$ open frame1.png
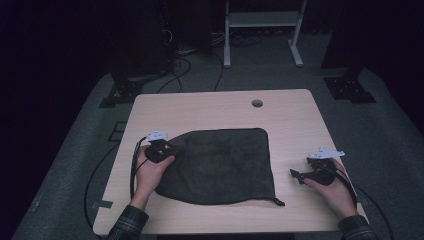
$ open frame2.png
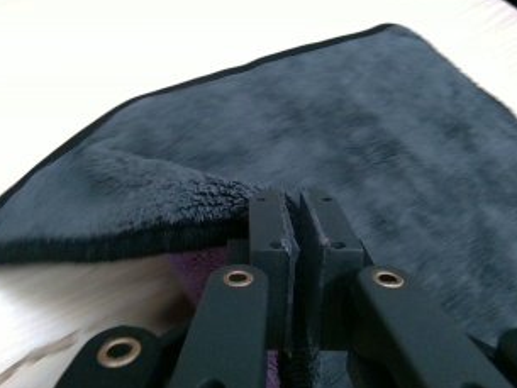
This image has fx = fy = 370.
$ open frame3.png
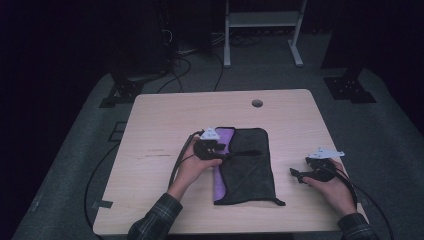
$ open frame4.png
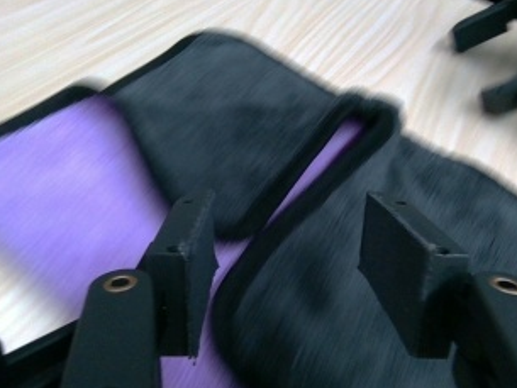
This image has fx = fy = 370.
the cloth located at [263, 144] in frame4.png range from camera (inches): 8.0
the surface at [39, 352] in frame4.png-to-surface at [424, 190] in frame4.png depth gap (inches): 5.6
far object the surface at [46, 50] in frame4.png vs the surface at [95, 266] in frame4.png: surface at [46, 50] in frame4.png
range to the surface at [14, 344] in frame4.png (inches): 5.3
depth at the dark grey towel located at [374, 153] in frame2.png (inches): 9.5
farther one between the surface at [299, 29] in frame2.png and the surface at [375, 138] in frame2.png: surface at [299, 29] in frame2.png
